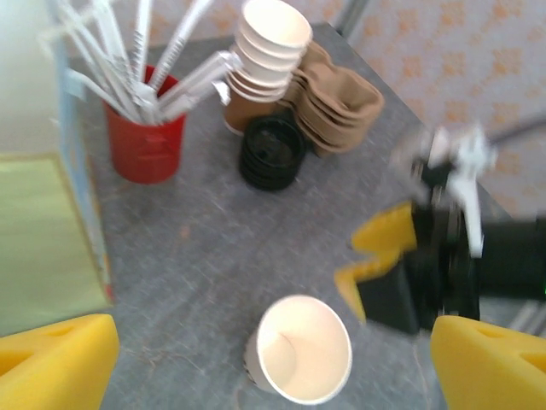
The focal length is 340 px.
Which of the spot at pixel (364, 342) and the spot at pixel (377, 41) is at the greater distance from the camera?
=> The spot at pixel (377, 41) is the farther one.
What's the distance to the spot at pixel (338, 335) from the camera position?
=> About 0.312m from the camera.
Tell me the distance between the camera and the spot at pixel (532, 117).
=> Roughly 0.600m from the viewpoint.
